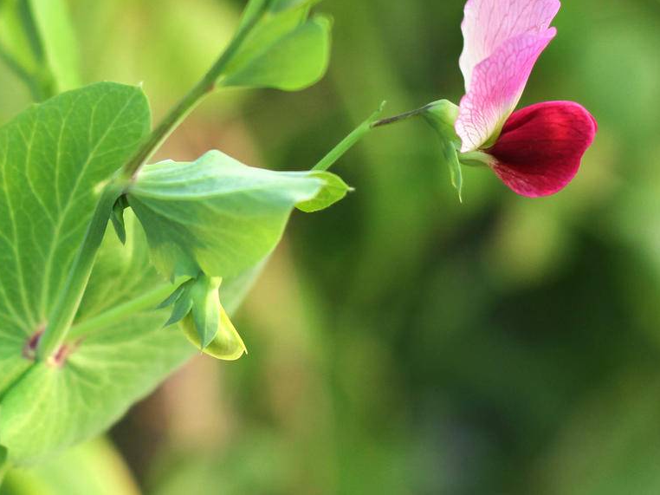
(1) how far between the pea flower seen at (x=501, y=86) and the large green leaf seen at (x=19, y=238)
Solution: ~55 millimetres.
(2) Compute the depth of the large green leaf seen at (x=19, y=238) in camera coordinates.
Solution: ~181 millimetres.
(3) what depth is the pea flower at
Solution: ~170 millimetres.
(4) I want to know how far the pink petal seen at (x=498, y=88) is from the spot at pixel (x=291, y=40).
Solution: ~23 millimetres.
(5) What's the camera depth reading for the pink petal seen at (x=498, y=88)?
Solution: ~170 millimetres.
